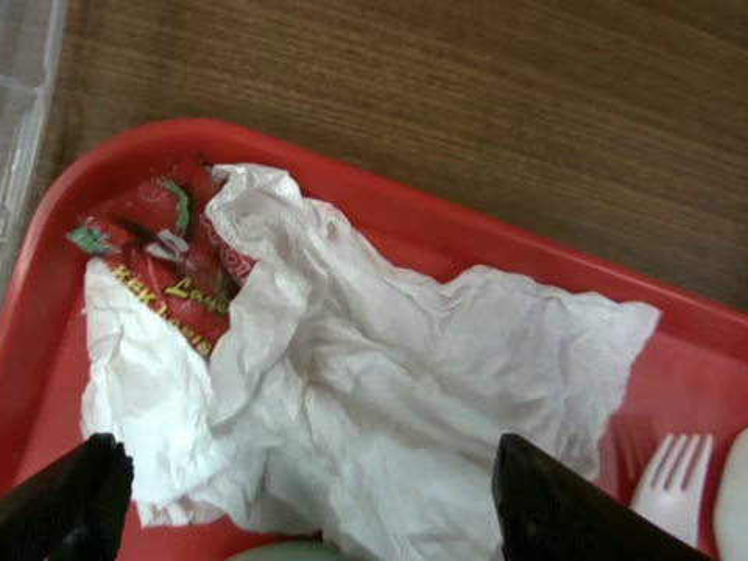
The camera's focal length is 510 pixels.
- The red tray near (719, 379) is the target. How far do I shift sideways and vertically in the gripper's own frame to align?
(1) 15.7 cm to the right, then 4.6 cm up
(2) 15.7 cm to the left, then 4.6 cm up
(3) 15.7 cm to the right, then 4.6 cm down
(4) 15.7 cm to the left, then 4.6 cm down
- (3)
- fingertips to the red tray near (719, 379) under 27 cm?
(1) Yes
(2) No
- (1)
